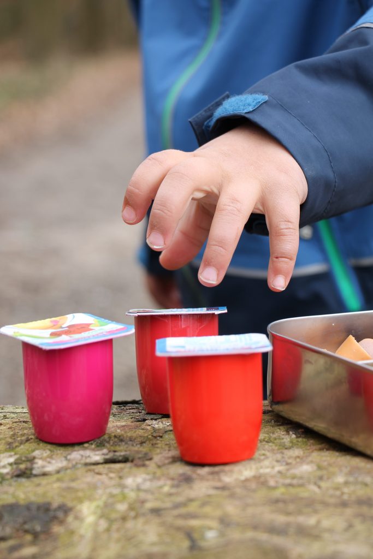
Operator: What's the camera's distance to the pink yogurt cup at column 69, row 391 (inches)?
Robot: around 21.8 in
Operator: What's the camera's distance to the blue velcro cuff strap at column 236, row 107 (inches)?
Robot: around 25.1 in
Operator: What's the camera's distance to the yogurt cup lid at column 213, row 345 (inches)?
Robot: around 20.7 in
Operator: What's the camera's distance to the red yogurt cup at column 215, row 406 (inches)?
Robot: around 20.6 in
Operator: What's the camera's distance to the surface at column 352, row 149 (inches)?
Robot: around 26.0 in
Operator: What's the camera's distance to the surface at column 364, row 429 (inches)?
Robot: around 20.8 in
